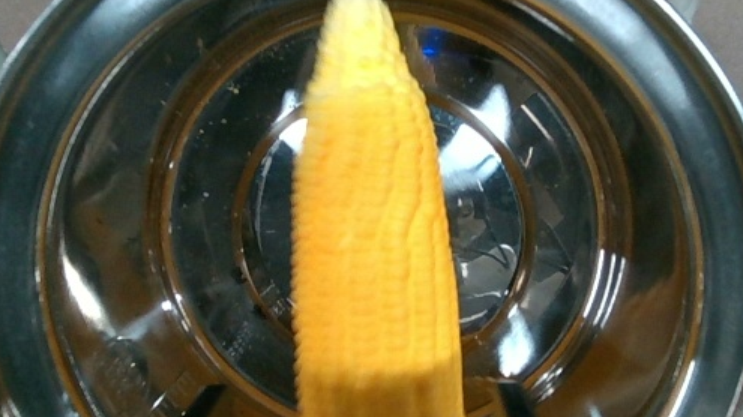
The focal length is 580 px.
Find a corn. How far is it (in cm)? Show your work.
Location: (374, 279)
Edge pixels: (292, 268), (451, 260)
Size in the image = √((451 - 292)² + (268 - 260)²) = 159 px
True size ≈ 4.8 cm
Depth = focal length · true size / size in the image = 580 · 4.8 / 159 = 17.5 cm
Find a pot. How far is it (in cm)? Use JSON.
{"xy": [123, 210], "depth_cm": 20.9}
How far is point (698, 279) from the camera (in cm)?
17.2
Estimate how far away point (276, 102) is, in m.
0.23
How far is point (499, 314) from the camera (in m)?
0.26
